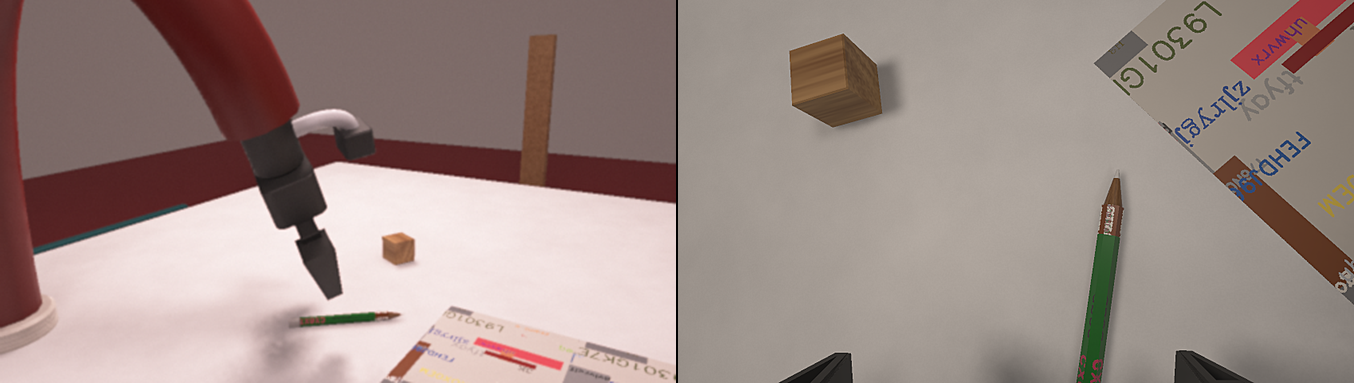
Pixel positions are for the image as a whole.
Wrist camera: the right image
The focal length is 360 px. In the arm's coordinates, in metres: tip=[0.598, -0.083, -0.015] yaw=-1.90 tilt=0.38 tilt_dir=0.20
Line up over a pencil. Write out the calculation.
Pencil: at (1101, 286)
Going straight down, the gripper lands at: (1038, 340)
Offset right in the image ≈ 0.027 m
Offset up in the image ≈ 0.022 m
Image right, in the arm's axes = (cos(yaw), sin(yaw)) = (cos(-1.90), sin(-1.90)) = (-0.323, -0.946)
Image up, in the arm's axes = (-sin(yaw), cos(yaw)) = (0.946, -0.323)
Move = offset right × image right + offset up × image up = 0.027 × (-0.323, -0.946) + 0.022 × (0.946, -0.323) = (0.012, -0.033) m
Target = tip + move = (0.598, -0.083) + (0.012, -0.033) = (0.610, -0.116) m
Distance to move = √(0.012² + (-0.033)²) = 0.035 m
Lined up to begin with (within 0.02 m)? 0.035 ≥ 0.02, so no
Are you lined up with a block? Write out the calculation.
Block: at (834, 81)
Going straight down, the gripper lands at: (1038, 340)
Offset right in the image ≈ -0.087 m
Offset up in the image ≈ 0.114 m
Image right, in the arm's axes = (cos(yaw), sin(yaw)) = (cos(-1.90), sin(-1.90)) = (-0.323, -0.946)
Image up, in the arm's axes = (-sin(yaw), cos(yaw)) = (0.946, -0.323)
Move = offset right × image right + offset up × image up = -0.087 × (-0.323, -0.946) + 0.114 × (0.946, -0.323) = (0.136, 0.045) m
Target = tip + move = (0.598, -0.083) + (0.136, 0.045) = (0.734, -0.038) m
Distance to move = √(0.136² + 0.045²) = 0.143 m
Lined up (within 0.02 m)? 0.143 ≥ 0.02, so no
